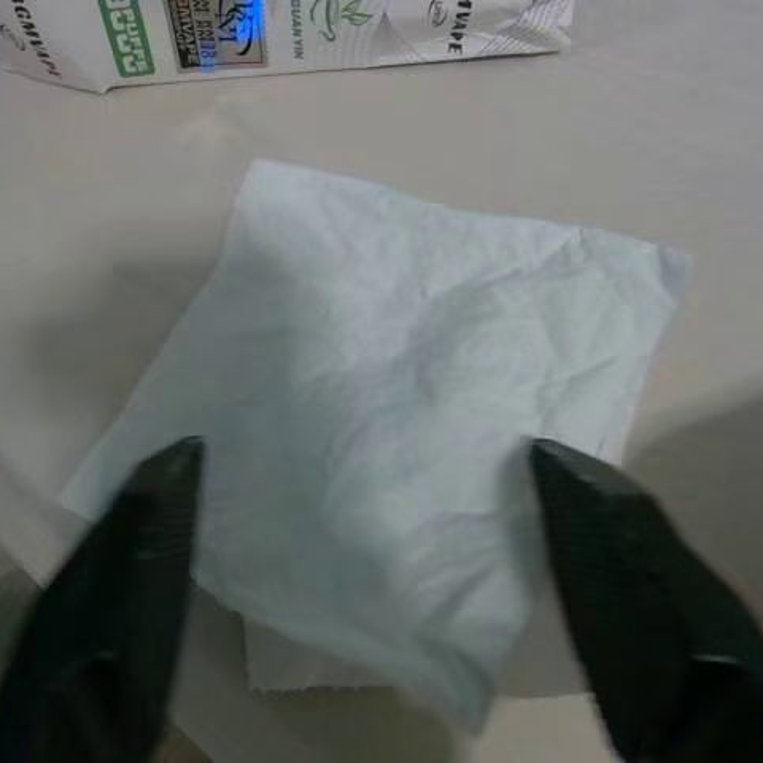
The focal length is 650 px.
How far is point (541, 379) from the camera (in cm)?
12.1
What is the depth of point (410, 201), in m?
0.15
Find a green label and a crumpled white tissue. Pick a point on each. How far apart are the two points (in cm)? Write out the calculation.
Green label: at (126, 37), depth ≈ 16.9 cm
Crumpled white tissue: at (404, 436), depth ≈ 12.1 cm
Difference across the image ≈ 12.0 cm
Depth difference = 16.9 - 12.1 = 4.8 cm
Distance = sqrt(difference across the image^2 + depth difference^2) = sqrt(12.0^2 + 4.8^2) = 12.9 cm
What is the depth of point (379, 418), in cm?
12.5
